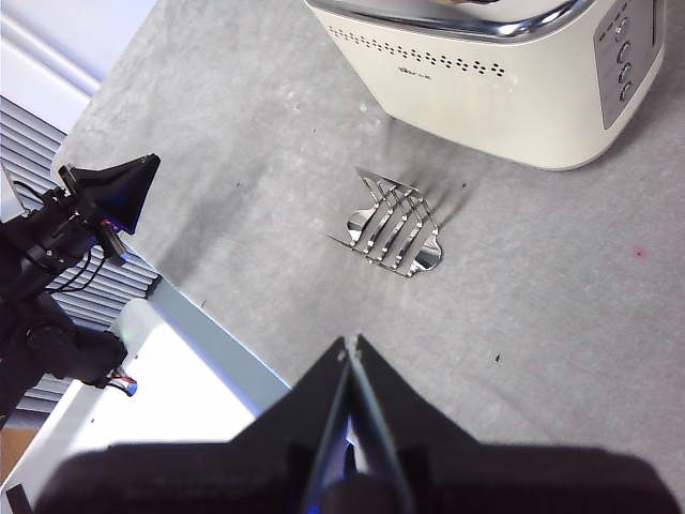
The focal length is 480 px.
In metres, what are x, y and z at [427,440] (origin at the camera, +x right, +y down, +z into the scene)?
(0.013, 0.030, 0.079)

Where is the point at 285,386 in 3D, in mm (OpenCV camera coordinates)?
(-67, 133, 490)

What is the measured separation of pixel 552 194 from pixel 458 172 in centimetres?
9.3

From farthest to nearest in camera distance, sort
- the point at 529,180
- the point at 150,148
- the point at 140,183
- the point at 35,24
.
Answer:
the point at 35,24 → the point at 150,148 → the point at 140,183 → the point at 529,180

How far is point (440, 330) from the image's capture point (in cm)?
43.0

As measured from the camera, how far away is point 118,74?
901mm

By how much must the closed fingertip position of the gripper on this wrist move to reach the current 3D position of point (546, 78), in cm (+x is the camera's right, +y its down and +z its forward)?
(12.4, -14.2, 18.6)

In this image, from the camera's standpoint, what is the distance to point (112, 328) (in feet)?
2.125

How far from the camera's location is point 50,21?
1171 mm

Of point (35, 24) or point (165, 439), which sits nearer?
point (165, 439)

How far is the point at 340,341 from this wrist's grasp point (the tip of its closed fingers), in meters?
0.010

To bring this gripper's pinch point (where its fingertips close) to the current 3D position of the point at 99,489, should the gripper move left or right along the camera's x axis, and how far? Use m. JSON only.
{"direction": "left", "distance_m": 0.028}

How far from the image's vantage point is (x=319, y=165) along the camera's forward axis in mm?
574

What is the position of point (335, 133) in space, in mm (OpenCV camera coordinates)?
(-19, -147, 579)

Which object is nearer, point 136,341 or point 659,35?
point 659,35

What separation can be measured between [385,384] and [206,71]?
770mm

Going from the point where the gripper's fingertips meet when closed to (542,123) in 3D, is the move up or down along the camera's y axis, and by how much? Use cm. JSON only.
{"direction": "up", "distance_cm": 12.6}

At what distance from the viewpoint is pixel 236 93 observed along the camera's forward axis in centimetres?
70.3

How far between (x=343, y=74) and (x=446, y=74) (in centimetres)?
28.3

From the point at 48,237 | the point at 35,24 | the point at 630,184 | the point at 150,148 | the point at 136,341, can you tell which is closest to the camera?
the point at 630,184

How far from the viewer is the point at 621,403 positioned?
0.346 m

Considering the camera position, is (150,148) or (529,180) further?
(150,148)

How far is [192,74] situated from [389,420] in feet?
2.643

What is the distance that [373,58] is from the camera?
0.406 m

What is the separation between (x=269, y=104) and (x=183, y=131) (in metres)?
0.162

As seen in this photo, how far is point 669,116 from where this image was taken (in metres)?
0.401

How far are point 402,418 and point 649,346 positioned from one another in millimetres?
337
